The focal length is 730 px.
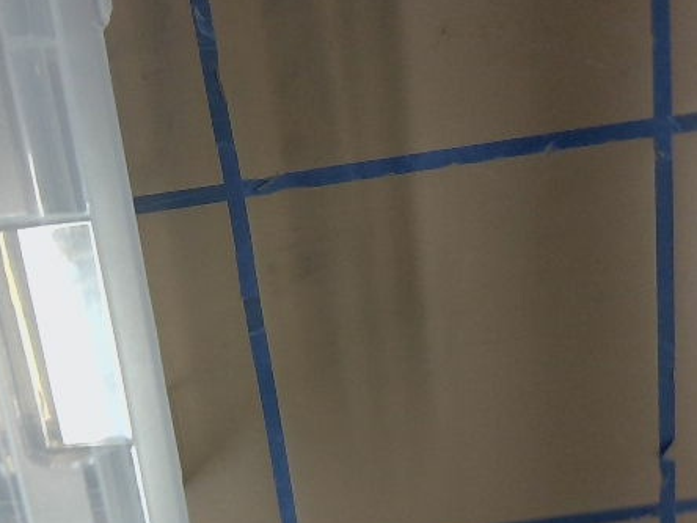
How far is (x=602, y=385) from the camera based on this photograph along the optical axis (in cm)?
44.9

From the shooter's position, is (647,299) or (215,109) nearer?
(215,109)

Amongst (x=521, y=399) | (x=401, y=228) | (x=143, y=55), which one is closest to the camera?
(x=143, y=55)

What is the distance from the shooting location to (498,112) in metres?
0.408

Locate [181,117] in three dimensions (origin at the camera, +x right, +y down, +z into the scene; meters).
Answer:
(-0.091, -0.079, 0.395)

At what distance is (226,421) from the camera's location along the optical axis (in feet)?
1.435

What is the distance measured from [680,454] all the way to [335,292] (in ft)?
0.784

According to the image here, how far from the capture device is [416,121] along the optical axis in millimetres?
405

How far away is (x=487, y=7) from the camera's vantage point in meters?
0.395

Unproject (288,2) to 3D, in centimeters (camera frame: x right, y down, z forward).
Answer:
(-3.2, -13.5, 38.6)

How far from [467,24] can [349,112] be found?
0.076m

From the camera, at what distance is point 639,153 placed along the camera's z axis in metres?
0.419

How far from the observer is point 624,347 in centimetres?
44.5

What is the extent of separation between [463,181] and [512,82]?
0.058 m

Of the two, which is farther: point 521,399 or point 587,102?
point 521,399

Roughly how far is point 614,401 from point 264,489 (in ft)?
0.724

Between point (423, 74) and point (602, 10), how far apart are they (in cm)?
9.8

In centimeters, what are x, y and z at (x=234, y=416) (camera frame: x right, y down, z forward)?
(-6.9, 9.5, 43.7)

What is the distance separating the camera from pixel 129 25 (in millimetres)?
382

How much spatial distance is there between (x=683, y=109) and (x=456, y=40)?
13.1 cm

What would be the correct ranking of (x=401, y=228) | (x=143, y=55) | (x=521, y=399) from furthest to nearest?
(x=521, y=399), (x=401, y=228), (x=143, y=55)

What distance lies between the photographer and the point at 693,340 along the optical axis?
44.7 centimetres

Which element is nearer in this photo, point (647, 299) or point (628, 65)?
point (628, 65)
